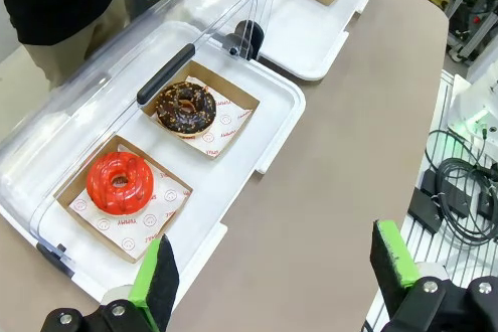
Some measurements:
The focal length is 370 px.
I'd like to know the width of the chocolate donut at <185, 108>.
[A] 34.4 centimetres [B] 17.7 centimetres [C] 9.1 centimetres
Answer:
C
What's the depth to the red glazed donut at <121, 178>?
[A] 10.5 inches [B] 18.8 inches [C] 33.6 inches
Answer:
B
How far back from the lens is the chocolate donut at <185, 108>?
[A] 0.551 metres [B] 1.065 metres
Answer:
A
